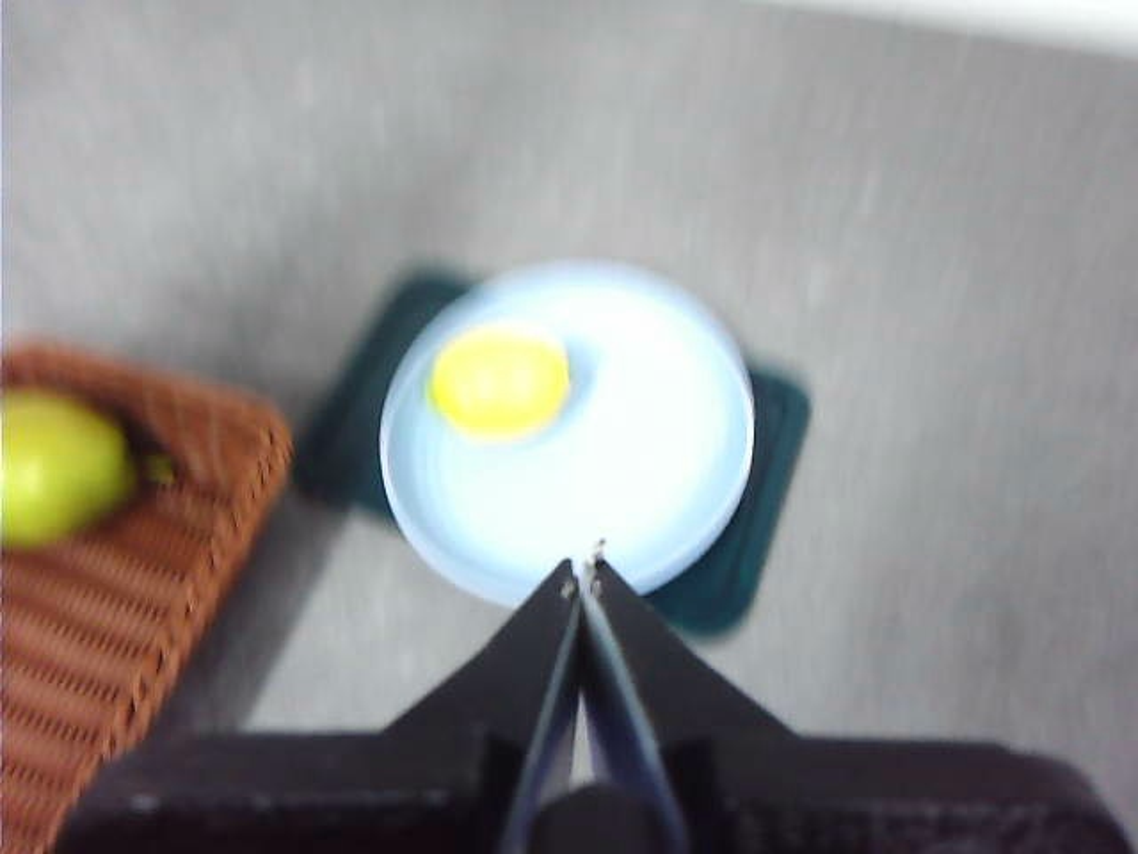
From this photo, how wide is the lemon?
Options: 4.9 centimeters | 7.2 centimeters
7.2 centimeters
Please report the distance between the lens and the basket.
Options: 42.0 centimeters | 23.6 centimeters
42.0 centimeters
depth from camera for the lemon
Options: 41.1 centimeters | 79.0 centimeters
41.1 centimeters
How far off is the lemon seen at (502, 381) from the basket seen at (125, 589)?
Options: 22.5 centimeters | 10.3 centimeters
22.5 centimeters
